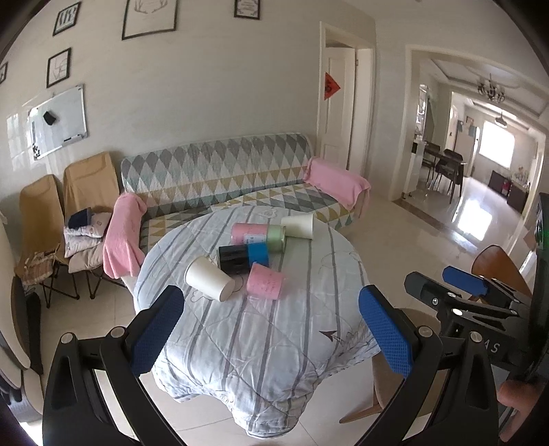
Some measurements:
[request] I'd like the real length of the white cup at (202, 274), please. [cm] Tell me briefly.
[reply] 10.1 cm, roughly.
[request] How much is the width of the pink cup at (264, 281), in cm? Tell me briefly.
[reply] roughly 6.5 cm
